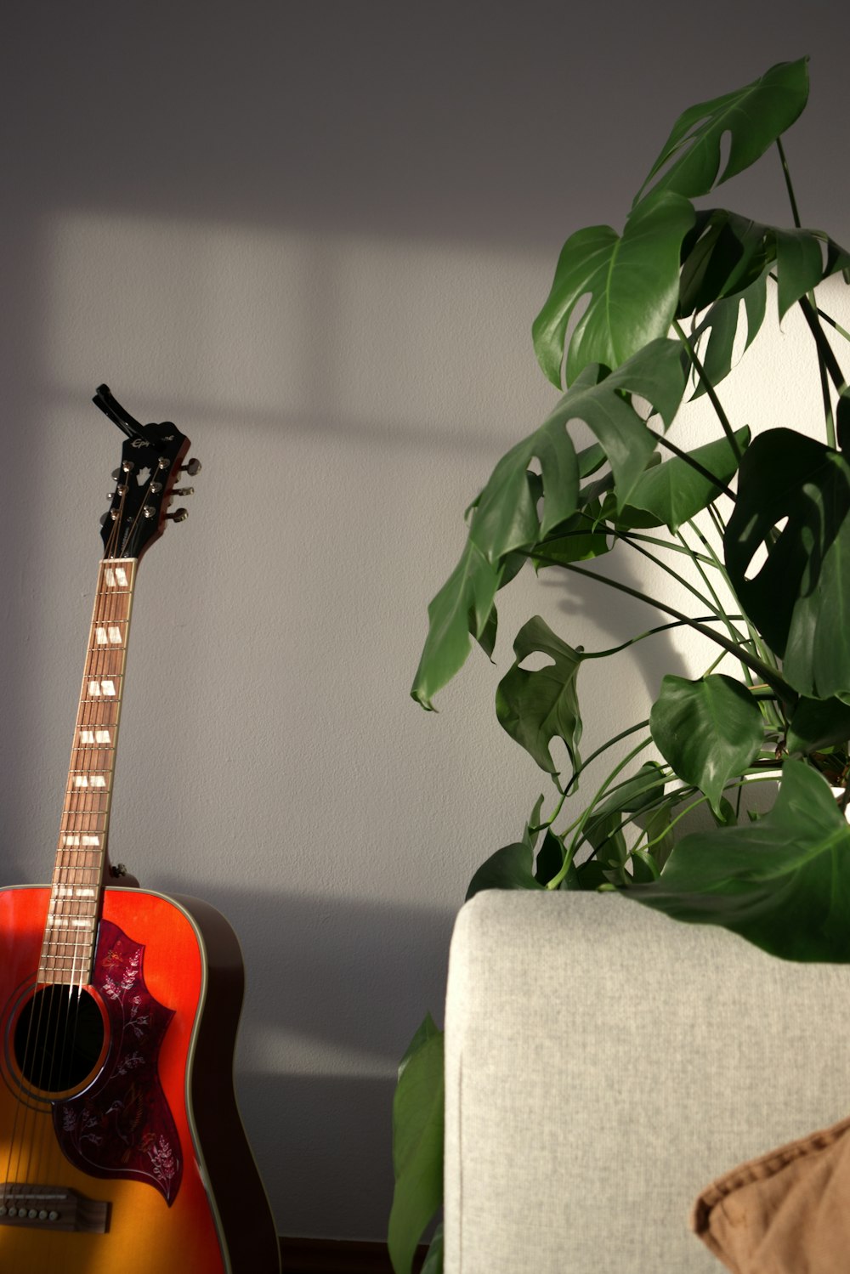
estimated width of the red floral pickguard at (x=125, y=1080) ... 0.11m.
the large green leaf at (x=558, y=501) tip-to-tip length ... 0.33m.
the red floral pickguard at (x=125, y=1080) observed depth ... 1.37m.
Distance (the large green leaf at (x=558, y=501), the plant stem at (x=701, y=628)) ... 0.40m.
